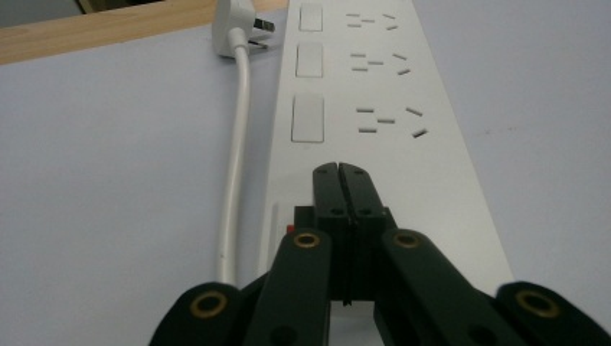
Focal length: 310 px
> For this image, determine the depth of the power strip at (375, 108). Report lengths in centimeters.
14.7
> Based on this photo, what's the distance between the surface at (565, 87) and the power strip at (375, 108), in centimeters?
14.8
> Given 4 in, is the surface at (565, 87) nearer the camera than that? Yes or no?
no
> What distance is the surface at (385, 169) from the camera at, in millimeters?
127
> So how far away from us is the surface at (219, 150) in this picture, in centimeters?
16.1
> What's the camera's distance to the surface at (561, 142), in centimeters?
17.2
